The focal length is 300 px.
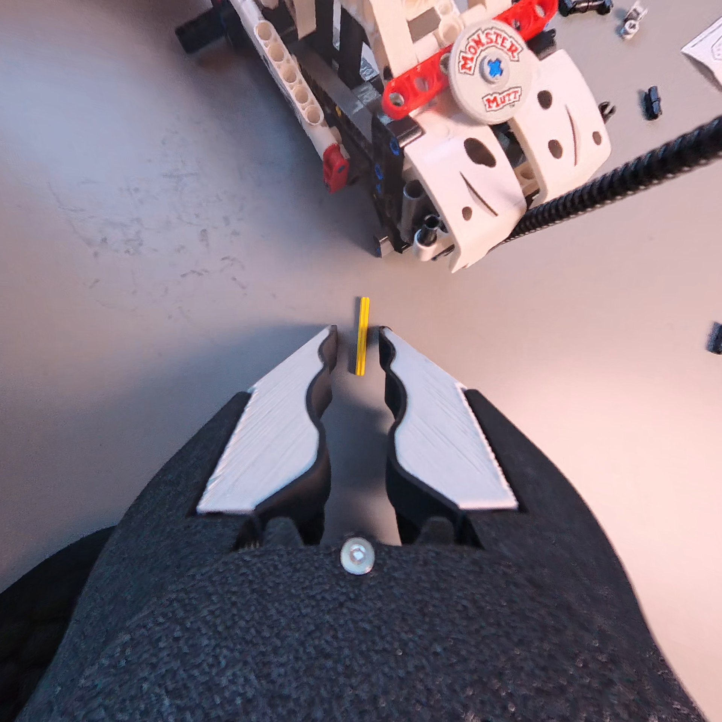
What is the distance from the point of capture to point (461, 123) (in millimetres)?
84

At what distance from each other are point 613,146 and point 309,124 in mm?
167

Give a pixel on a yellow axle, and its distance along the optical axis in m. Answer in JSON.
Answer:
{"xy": [362, 335], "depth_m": 0.151}

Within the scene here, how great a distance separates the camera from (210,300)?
0.16 metres

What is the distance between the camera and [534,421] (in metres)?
0.15

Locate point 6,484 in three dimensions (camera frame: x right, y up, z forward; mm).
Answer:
(-172, -60, 147)

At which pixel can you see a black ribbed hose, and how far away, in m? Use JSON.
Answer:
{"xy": [625, 184], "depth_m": 0.067}

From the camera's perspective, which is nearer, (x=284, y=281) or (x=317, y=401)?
(x=317, y=401)

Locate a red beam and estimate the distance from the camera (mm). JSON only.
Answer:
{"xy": [425, 84], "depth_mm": 82}

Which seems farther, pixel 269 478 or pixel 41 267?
pixel 41 267

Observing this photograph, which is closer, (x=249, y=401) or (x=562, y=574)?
(x=562, y=574)

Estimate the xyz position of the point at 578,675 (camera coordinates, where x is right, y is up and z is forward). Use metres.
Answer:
(0.028, -0.041, 0.040)

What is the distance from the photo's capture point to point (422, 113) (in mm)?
84

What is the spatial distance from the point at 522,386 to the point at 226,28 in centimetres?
23.9

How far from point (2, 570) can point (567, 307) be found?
0.30 metres

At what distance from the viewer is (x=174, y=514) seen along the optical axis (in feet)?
0.20

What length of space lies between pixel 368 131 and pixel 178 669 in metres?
0.14

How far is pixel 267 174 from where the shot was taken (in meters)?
0.16

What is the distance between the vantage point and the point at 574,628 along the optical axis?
4.4 cm

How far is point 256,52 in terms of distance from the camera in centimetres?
17.0
